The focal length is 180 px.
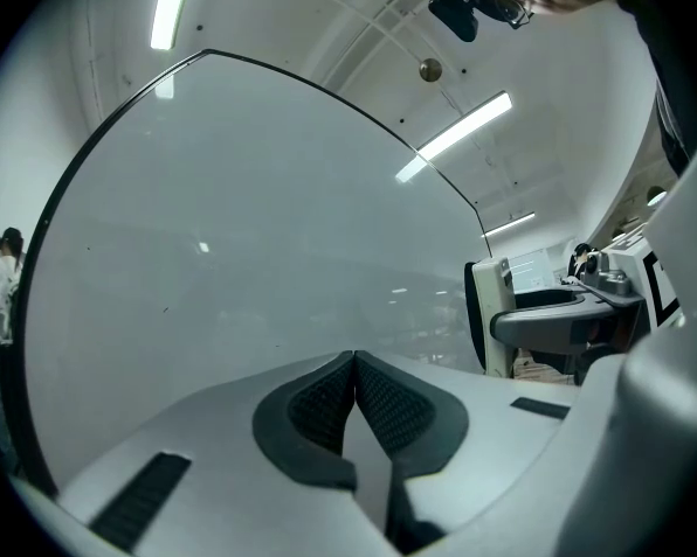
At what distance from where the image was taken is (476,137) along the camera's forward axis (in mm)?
1883

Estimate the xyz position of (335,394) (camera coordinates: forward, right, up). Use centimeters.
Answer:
(8.6, -0.7, -6.3)

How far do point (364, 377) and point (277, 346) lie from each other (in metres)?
0.087

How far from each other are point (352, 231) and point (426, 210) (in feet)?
0.850

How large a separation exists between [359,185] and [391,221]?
80mm

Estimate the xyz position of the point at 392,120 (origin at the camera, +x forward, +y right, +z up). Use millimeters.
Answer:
(1809, 592, 2091)

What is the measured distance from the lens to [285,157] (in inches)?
7.63

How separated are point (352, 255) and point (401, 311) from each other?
0.358 feet

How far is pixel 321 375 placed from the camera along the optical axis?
0.080 metres

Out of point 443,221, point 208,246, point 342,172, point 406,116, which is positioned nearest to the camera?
point 208,246

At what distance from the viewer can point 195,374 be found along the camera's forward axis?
0.339 feet

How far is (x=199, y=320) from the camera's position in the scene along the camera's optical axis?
4.50 inches

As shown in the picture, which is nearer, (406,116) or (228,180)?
(228,180)

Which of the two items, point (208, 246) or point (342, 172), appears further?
point (342, 172)

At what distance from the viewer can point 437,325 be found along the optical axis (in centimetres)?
29.8

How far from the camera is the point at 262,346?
13.9cm

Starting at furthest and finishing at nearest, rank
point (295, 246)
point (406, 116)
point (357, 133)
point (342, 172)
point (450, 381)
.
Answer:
point (406, 116)
point (357, 133)
point (342, 172)
point (295, 246)
point (450, 381)

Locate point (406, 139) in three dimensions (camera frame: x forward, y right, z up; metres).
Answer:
(2.074, 0.852, 2.017)

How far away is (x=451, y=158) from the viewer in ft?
7.674

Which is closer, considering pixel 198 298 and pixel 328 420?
pixel 328 420

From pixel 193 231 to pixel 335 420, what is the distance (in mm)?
180

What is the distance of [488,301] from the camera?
12.3cm

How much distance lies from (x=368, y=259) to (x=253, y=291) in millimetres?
147
